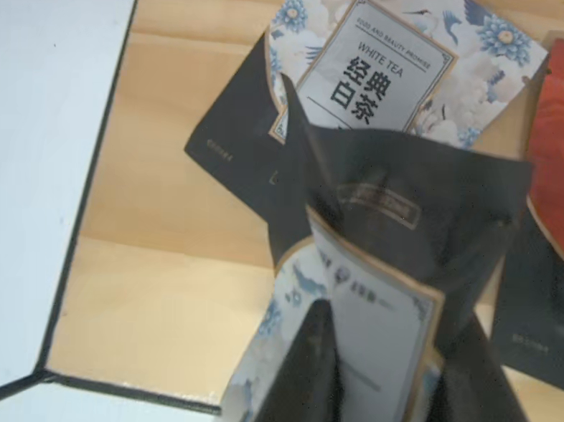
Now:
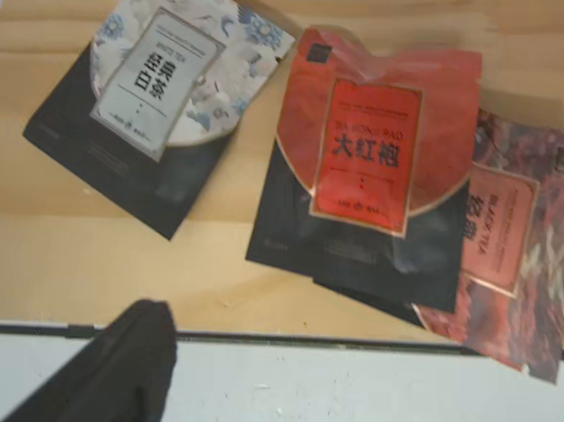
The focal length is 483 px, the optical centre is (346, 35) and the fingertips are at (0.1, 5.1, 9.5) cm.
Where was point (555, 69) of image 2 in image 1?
out of view
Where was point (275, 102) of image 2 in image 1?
[515, 138]
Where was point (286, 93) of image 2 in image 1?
[532, 127]
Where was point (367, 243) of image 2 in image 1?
out of view
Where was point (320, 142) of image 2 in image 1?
out of view
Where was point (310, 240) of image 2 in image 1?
out of view
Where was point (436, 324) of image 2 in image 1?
out of view
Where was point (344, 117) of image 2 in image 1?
out of view
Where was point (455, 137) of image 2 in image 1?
out of view
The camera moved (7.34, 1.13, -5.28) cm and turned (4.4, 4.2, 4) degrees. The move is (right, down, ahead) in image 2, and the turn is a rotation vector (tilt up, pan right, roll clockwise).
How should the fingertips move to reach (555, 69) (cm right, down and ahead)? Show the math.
Match in image 1: out of view, so can't triangulate
Depth ≈ 20.1 cm
Right of the camera = (x − centre x) × depth / focal length = (555 − 346) × 20.1 / 483 = 8.7 cm
Down from the camera = (y − centre y) × depth / focal length = (69 − 35) × 20.1 / 483 = 1.4 cm
Offset = (right, down, depth) − fingertips = (8.7, 1.4, 20.1) − (0.1, 5.1, 9.5) = (8.6, -3.7, 10.6) cm
Would closing now pinch that exact spot? no
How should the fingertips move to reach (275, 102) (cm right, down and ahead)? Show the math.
Match in image 1: (515, 138)
Lens distortion: small
Without the rotation = (515, 138) rotated by (-4.4, -4.2, -4) degrees = (487, 164)
Parallax in x = 487 − 275 = 212 px
Pixels from centre = 487 − 346 = 141 px
Depth = (focal length × move right − pixels from centre × move ahead) / parallax = (483 × 7.34 − 141 × (-5.28)) / 212 = (3545.22 − (-744.48)) / 212 = 4289.7 / 212 = 20.2 cm
Right of the camera = (x − centre x) × depth / focal length = (275 − 346) × 20.2 / 483 = -3.0 cm
Down from the camera = (y − centre y) × depth / focal length = (102 − 35) × 20.2 / 483 = 2.8 cm
Offset = (right, down, depth) − fingertips = (-3.0, 2.8, 20.2) − (0.1, 5.1, 9.5) = (-3.1, -2.3, 10.7) cm
Would closing now pinch that exact spot? no
